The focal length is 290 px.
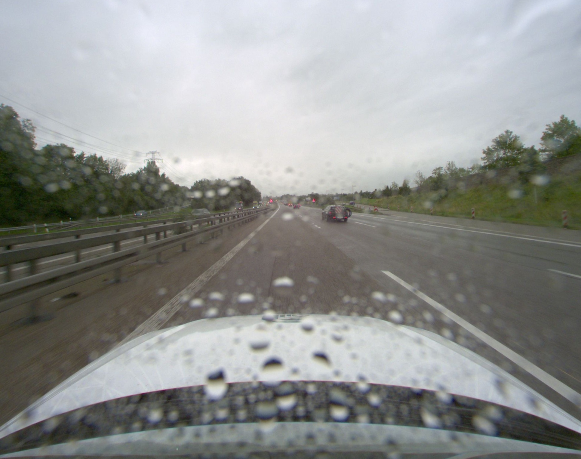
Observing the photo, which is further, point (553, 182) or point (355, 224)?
point (553, 182)

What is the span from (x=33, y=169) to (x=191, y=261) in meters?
42.5

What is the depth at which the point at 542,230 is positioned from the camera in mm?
15716

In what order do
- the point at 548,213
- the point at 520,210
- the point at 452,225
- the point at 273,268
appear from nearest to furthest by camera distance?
1. the point at 273,268
2. the point at 452,225
3. the point at 548,213
4. the point at 520,210

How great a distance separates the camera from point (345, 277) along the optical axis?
6216mm

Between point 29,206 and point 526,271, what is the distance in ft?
175

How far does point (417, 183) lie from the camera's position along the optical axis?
3124 inches

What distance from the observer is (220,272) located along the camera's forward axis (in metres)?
6.74

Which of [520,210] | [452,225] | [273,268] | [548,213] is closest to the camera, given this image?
[273,268]

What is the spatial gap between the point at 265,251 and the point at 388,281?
4.79 metres

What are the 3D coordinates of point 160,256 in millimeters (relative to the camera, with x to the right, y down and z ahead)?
(-3588, 709, 7997)

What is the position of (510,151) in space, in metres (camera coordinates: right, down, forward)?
(35.11, -12.42, 46.96)

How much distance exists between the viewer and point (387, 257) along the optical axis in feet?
27.8

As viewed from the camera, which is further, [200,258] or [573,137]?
[573,137]

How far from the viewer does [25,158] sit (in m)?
36.2

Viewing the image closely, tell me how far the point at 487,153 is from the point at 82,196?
2919 inches

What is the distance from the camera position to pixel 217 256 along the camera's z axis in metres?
8.92

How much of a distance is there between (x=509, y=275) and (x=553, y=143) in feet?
149

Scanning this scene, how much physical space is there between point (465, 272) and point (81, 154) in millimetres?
75565

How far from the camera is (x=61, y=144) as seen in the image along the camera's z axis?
58.7 m

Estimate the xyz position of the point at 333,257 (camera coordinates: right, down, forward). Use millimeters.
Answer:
(1205, 764, 8538)

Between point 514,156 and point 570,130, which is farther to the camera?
point 514,156

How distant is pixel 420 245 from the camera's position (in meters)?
10.5
